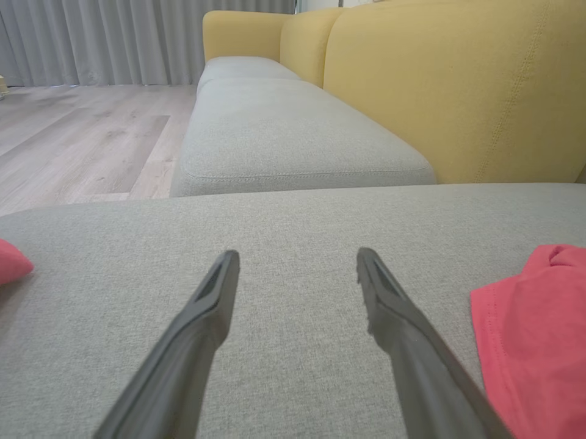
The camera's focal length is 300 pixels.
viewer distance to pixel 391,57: 0.90 m
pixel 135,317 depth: 0.22 m
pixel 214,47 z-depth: 2.51 m
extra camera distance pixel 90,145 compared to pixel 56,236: 1.31 m
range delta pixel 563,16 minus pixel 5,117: -1.55 m
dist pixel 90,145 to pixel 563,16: 1.93 m
